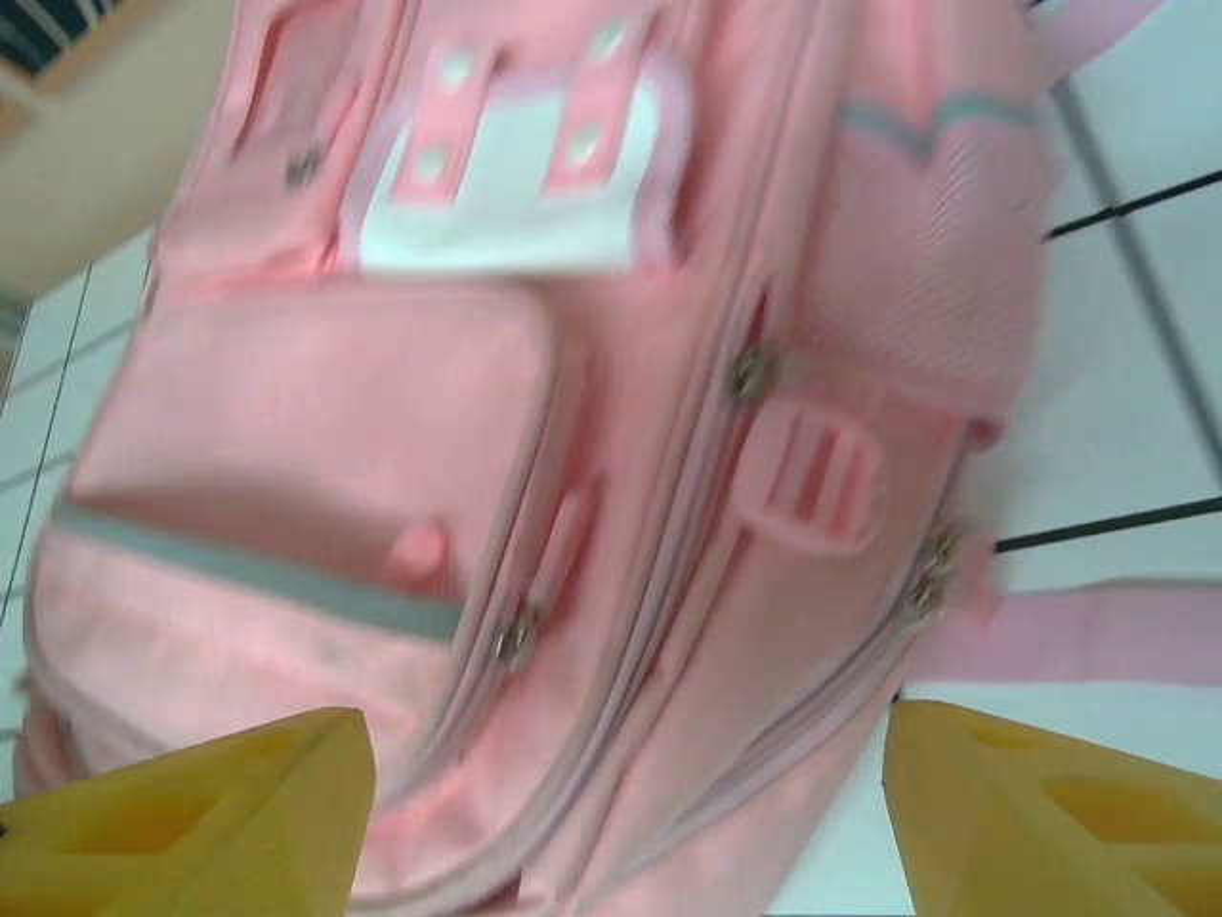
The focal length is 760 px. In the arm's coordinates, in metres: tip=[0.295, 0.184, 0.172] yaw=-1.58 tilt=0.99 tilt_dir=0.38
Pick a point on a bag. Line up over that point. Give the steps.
Bag: at (583, 339)
Going straight down, the gripper lands at: (760, 757)
Error right in the picture ~ -0.037 m
Error up in the picture ~ 0.098 m
Picture right, in the arm's axes = (cos(yaw), sin(yaw)) = (cos(-1.58), sin(-1.58)) = (-0.009, -1.000)
Picture up, in the arm's axes = (-sin(yaw), cos(yaw)) = (1.000, -0.009)
Move = error right * picture right + error up * picture up = -0.037 * (-0.009, -1.000) + 0.098 * (1.000, -0.009) = (0.098, 0.036) m
Target = tip + move = (0.295, 0.184) + (0.098, 0.036) = (0.393, 0.220) m
Distance to move = sqrt(0.098**2 + 0.036**2) = 0.104 m
Lined up before moving (within 0.02 m)? 0.104 >= 0.02, so no
